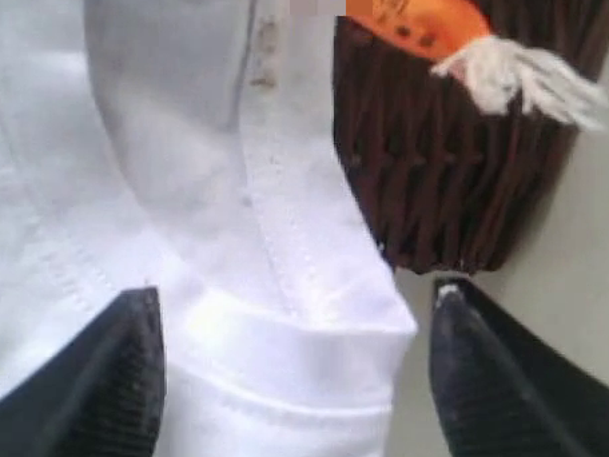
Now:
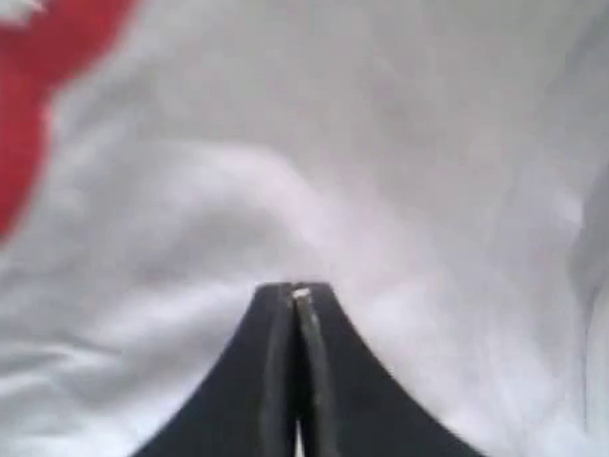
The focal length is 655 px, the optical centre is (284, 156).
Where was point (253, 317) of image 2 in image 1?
on the gripper
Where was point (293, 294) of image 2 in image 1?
on the gripper
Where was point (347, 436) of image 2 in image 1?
on the gripper
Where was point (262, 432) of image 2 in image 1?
on the gripper
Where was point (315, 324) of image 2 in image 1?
on the gripper
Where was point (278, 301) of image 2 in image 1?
on the gripper
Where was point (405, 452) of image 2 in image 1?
on the gripper
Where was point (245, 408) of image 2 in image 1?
on the gripper
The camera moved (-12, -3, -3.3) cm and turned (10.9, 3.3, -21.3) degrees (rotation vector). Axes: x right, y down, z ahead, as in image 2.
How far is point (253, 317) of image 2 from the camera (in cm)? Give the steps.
Same point in image 1: it moves with the camera, so can't triangulate
Depth by eye ≈ 10.1 cm
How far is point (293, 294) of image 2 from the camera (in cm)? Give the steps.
Same point in image 1: it moves with the camera, so can't triangulate
Depth by eye ≈ 10.9 cm
